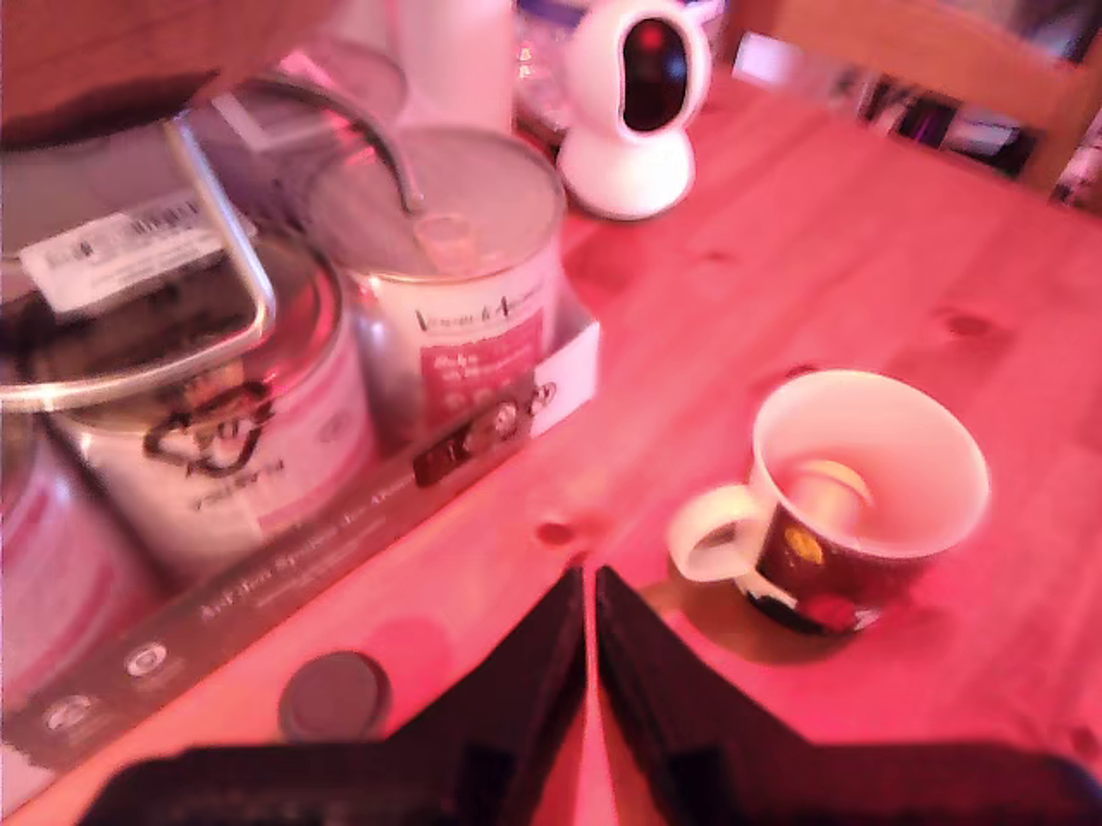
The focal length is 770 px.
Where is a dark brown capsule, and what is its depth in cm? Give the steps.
Pixel: (334, 694)
Endpoints: (283, 696), (390, 696)
Size in pixels = 390 - 283 = 107 px
True size ≈ 3.4 cm
Distance = focal length · true size / size in pixels = 770 · 3.4 / 107 = 24.5 cm
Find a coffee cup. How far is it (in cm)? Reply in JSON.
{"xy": [863, 518], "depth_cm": 32.4}
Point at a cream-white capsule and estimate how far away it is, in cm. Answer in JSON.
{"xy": [825, 496], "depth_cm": 31.3}
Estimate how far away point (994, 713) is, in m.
0.300
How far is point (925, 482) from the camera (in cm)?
30.0
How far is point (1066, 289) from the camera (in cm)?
46.1
